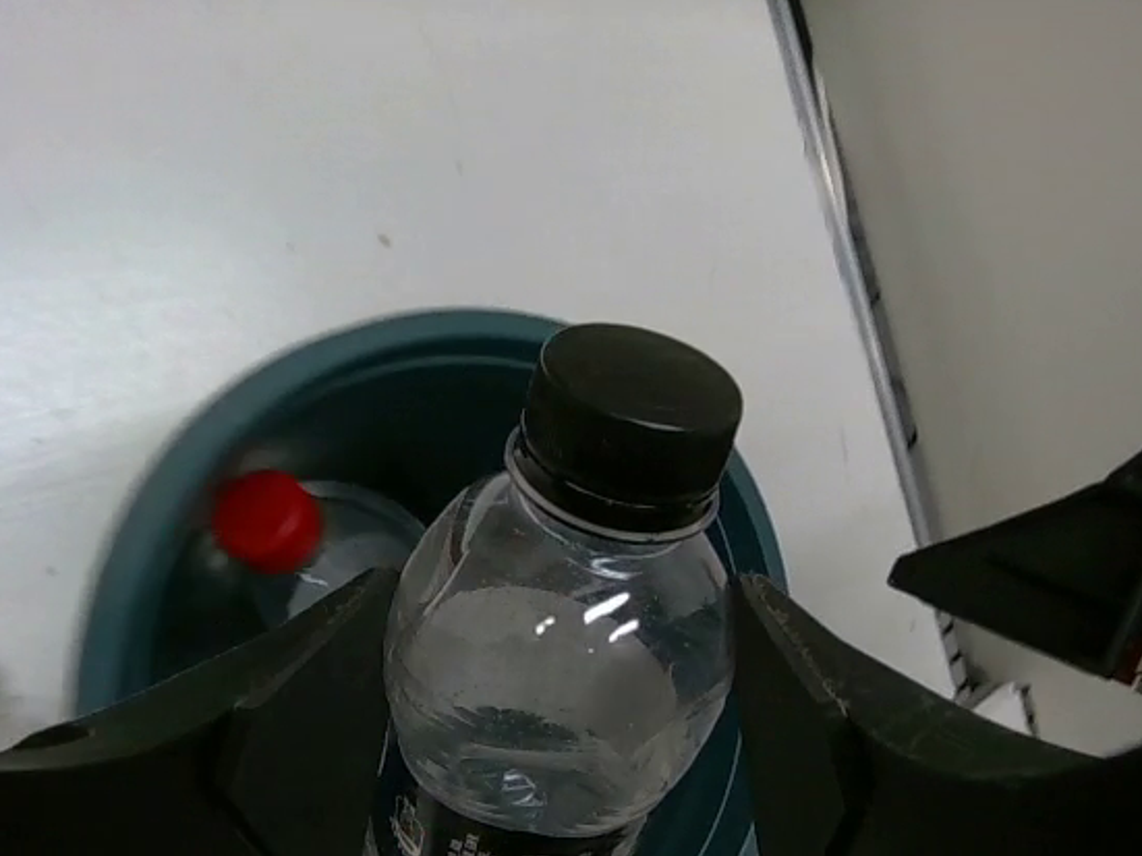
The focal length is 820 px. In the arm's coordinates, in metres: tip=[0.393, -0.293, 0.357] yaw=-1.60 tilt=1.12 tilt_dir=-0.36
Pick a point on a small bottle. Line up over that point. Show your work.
Small bottle: at (307, 537)
Spot straight below the gripper: (564, 590)
Error right in the image ≈ -0.011 m
Error up in the image ≈ 0.019 m
Image right, in the arm's axes = (cos(yaw), sin(yaw)) = (cos(-1.60), sin(-1.60)) = (-0.029, -1.000)
Image up, in the arm's axes = (-sin(yaw), cos(yaw)) = (1.000, -0.029)
Move = error right * image right + error up * image up = -0.011 * (-0.029, -1.000) + 0.019 * (1.000, -0.029) = (0.019, 0.010) m
Target = tip + move = (0.393, -0.293) + (0.019, 0.010) = (0.412, -0.283) m
Length of the move = sqrt(0.019^2 + 0.010^2) = 0.021 m
Lined up already (within 0.02 m)? 0.021 >= 0.02, so no
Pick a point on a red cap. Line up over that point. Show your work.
Red cap: at (266, 517)
Spot straight below the gripper: (564, 590)
Error right in the image ≈ -0.025 m
Error up in the image ≈ 0.024 m
Image right, in the arm's axes = (cos(yaw), sin(yaw)) = (cos(-1.60), sin(-1.60)) = (-0.029, -1.000)
Image up, in the arm's axes = (-sin(yaw), cos(yaw)) = (1.000, -0.029)
Move = error right * image right + error up * image up = -0.025 * (-0.029, -1.000) + 0.024 * (1.000, -0.029) = (0.025, 0.024) m
Target = tip + move = (0.393, -0.293) + (0.025, 0.024) = (0.418, -0.269) m
Length of the move = sqrt(0.025^2 + 0.024^2) = 0.035 m
Lined up already (within 0.02 m)? 0.035 >= 0.02, so no
